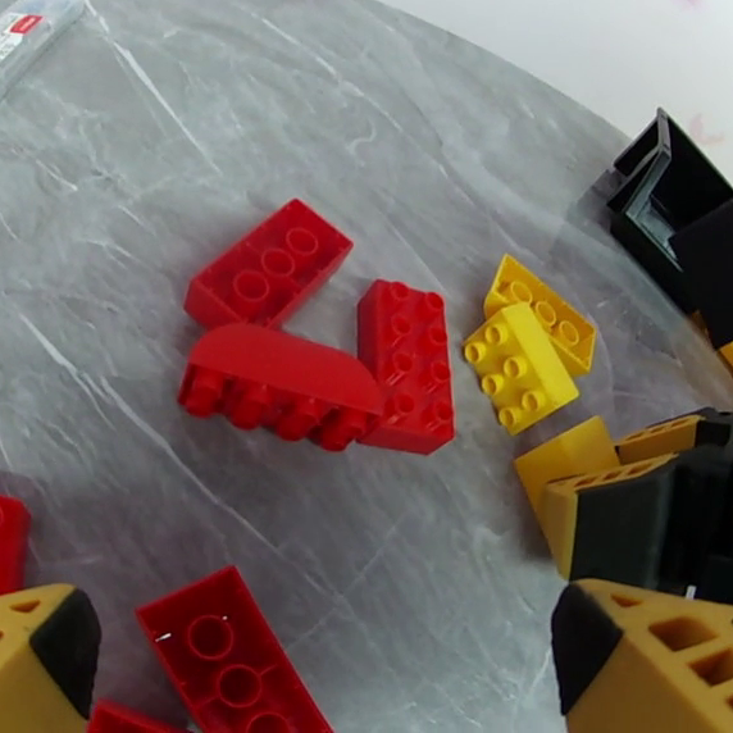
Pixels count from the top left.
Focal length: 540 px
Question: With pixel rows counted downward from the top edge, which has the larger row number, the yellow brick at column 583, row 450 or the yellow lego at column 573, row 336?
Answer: the yellow brick

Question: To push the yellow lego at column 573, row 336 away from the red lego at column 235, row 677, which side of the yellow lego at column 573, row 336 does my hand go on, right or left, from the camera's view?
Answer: left

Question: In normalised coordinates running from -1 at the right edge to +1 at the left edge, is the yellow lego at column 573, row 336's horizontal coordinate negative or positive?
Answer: negative

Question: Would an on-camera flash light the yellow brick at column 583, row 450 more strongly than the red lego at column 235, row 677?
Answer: no

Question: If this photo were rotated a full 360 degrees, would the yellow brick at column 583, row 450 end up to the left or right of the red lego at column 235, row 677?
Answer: right

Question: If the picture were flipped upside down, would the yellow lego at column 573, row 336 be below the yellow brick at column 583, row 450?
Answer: yes

